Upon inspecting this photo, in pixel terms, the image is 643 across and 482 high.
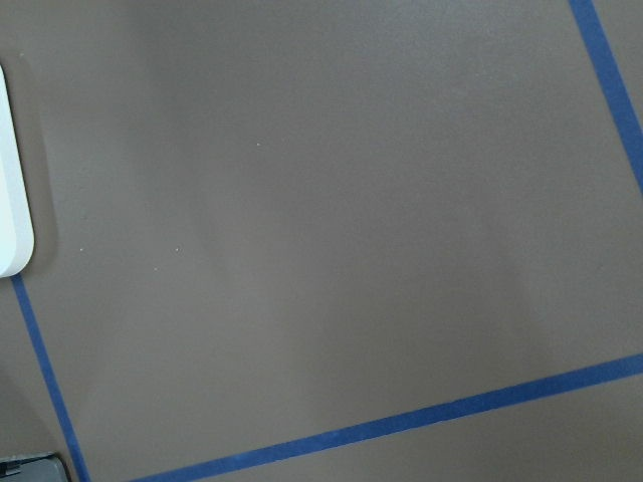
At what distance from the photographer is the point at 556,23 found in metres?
0.239

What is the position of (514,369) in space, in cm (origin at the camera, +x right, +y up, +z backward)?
(10.5, -7.1, -25.2)

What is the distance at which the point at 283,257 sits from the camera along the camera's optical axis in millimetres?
284

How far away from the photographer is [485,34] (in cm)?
24.8

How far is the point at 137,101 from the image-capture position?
30.5 centimetres

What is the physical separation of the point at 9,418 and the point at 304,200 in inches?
11.16

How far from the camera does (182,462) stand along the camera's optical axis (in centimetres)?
31.0

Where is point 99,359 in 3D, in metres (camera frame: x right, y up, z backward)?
(-0.155, -0.084, -0.323)

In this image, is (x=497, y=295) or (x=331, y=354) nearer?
(x=497, y=295)

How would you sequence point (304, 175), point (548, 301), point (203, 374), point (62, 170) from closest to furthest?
point (548, 301), point (304, 175), point (203, 374), point (62, 170)

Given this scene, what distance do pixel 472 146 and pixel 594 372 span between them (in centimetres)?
13.5

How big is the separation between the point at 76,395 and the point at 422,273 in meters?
0.258

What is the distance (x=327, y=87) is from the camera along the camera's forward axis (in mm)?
272

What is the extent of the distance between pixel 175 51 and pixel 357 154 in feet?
0.450

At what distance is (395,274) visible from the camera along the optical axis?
0.267 meters

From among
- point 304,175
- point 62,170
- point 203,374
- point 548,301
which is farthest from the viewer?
point 62,170

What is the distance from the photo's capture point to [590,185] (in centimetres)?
23.8

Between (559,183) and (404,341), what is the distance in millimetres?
120

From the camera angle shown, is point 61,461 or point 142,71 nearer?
point 142,71

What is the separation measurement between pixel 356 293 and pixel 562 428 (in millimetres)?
131

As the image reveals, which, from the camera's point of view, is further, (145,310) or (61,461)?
(61,461)

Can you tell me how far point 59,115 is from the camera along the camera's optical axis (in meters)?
0.322

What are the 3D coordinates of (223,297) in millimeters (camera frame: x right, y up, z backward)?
(-63, -37, -296)
